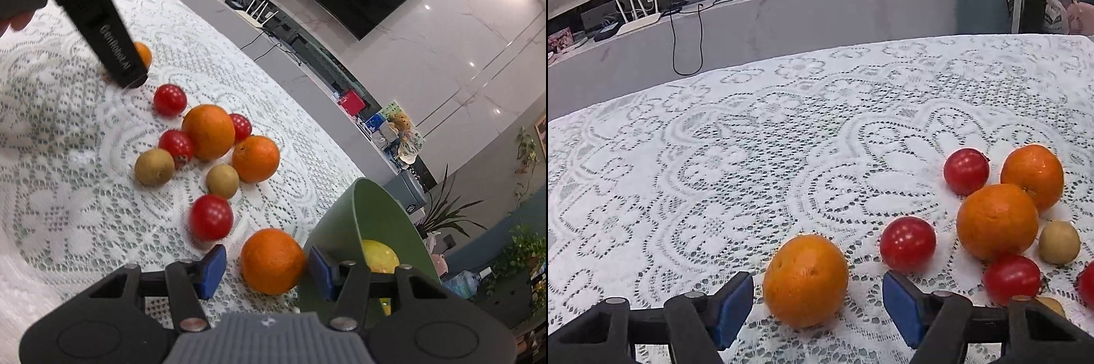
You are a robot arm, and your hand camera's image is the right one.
Tell me the width of the lone orange at (806, 281) in the real world. I need it in cm. Number only. -> 3.9
How far back from the lens is the lone orange at (806, 281)? I need it in cm. Number only. -> 15.6
